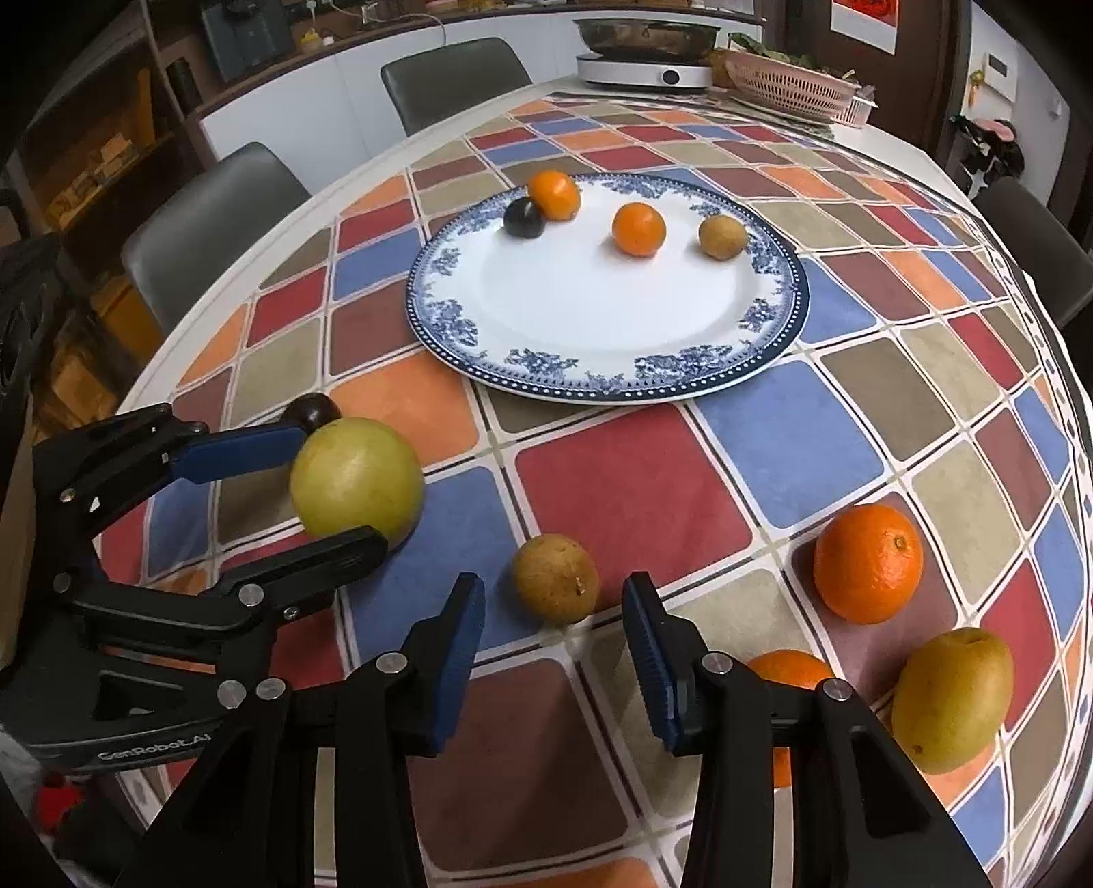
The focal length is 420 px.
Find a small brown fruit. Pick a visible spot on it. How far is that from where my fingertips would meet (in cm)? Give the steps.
Where the fingertips would meet: pixel (556, 587), depth ≈ 12.9 cm
Small brown fruit: pixel (555, 578), depth ≈ 11.4 cm
Forward = object depth - fingertip depth = 11.4 - 12.9 = -1.5 cm
Right of the fingertips ≈ 0.0 cm
Down from the fingertips ≈ -0.7 cm
Straight-line distance = sqrt(forward^2 + right^2 + down^2) = sqrt((-1.5)^2 + 0.0^2 + (-0.7)^2) = 1.7 cm
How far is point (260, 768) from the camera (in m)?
0.043
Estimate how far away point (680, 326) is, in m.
0.183
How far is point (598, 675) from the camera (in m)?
0.121
